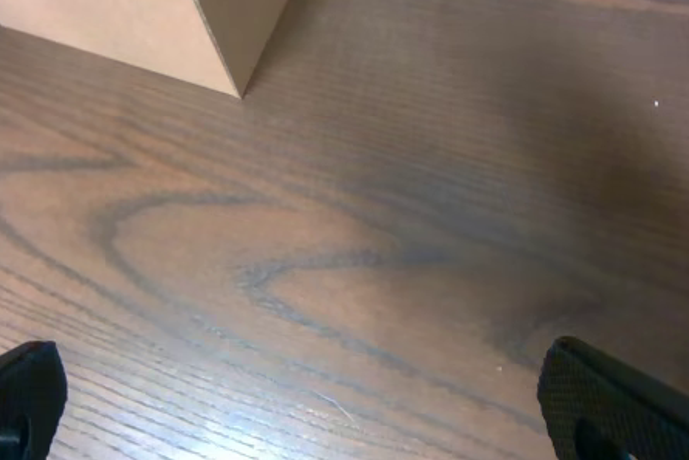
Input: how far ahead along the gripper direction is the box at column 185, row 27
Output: 7.7 in
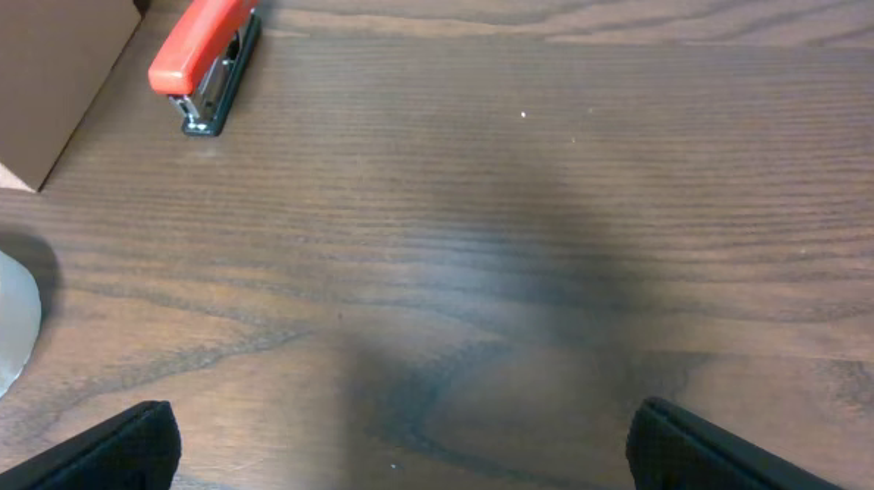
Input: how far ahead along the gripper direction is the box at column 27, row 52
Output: 6.5 in
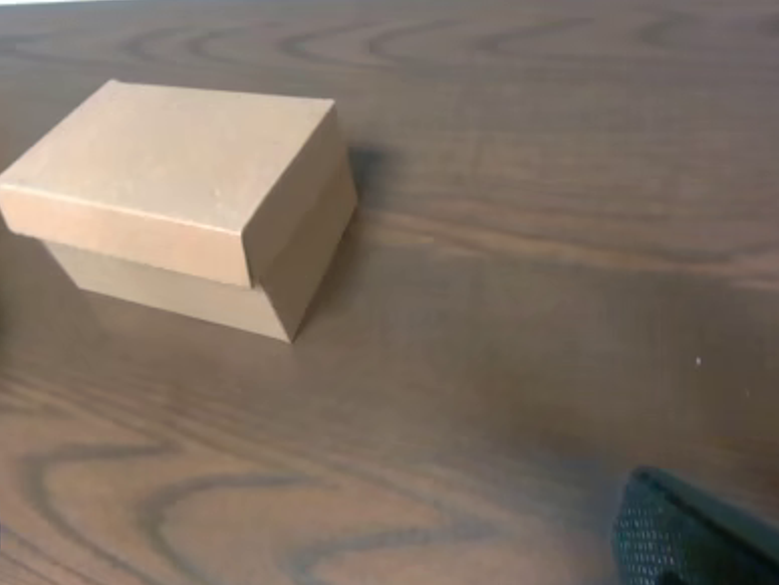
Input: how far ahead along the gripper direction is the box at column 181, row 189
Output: 11.9 in
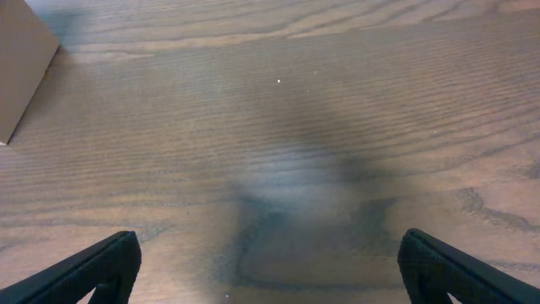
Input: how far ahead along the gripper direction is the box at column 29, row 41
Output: 8.1 in
